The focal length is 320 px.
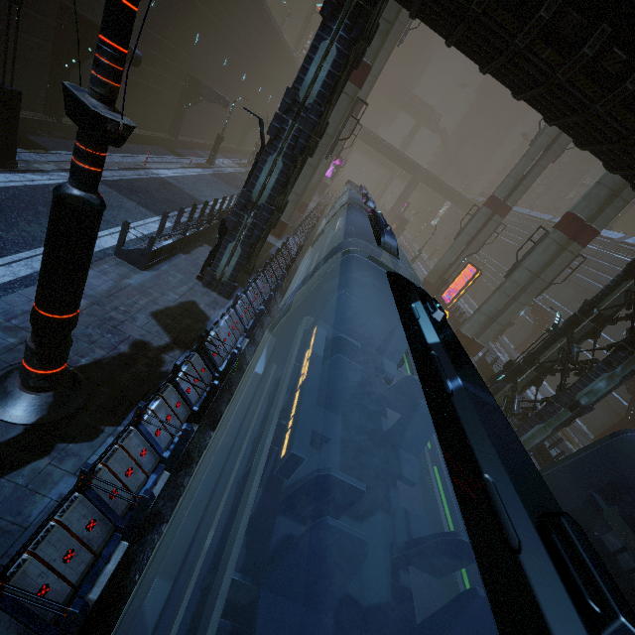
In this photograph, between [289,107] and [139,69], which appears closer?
[289,107]

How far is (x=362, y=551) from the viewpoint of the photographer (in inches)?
80.8

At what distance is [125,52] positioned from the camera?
136 inches

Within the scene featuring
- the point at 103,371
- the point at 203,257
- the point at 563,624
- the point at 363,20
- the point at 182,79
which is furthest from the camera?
the point at 182,79

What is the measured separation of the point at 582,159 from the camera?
63125 millimetres

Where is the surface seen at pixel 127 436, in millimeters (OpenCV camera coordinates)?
(-3130, 1953, 5230)

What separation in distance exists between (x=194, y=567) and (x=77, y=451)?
380 centimetres

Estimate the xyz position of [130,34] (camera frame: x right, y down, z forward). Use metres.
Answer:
(-1.99, -3.02, 3.38)

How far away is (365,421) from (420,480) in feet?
3.51

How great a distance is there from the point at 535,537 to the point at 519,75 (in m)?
11.7

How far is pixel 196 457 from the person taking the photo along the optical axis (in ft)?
22.6

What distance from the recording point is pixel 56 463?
16.6ft

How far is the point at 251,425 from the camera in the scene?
4.41 meters

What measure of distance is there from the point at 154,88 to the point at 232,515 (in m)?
28.1

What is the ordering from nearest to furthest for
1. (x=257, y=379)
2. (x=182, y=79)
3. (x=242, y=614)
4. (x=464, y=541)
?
1. (x=464, y=541)
2. (x=242, y=614)
3. (x=257, y=379)
4. (x=182, y=79)

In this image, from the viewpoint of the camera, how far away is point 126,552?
15.6 ft

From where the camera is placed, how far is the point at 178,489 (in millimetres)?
6160

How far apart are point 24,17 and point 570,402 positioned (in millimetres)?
26712

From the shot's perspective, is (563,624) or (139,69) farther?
(139,69)

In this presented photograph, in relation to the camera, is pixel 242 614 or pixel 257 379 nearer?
pixel 242 614

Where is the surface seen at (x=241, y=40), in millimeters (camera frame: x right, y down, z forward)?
(-7127, -26039, 29812)

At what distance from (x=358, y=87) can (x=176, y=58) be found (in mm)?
15486

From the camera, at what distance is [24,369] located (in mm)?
5227
